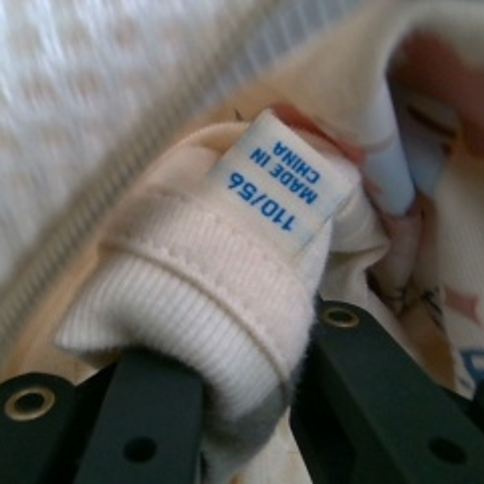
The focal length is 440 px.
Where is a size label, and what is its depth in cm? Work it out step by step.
Location: (283, 186)
Edges: (234, 147), (326, 219)
Apparent size = √((326 - 234)² + (219 - 147)²) = 117 px
Real size ≈ 2.1 cm
Depth = focal length · real size / apparent size = 440 · 2.1 / 117 = 7.9 cm
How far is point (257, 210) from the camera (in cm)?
7.3
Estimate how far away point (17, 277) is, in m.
0.117
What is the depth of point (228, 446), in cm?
7.4
